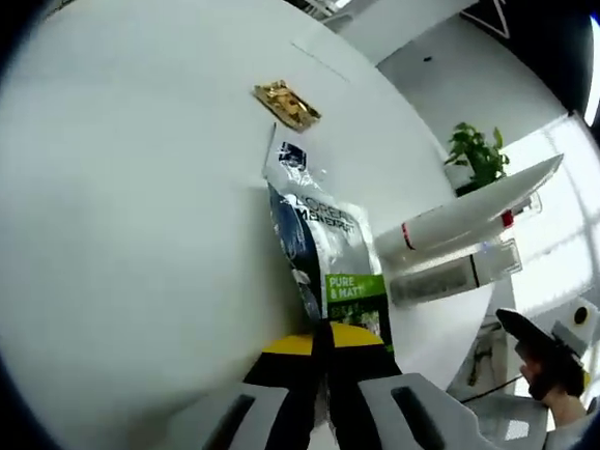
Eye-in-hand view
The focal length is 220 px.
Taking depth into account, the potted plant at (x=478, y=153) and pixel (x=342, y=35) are 227.0 centimeters apart.
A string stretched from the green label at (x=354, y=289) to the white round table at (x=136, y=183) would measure 14.8 centimeters.
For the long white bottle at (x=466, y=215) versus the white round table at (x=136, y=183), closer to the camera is the white round table.
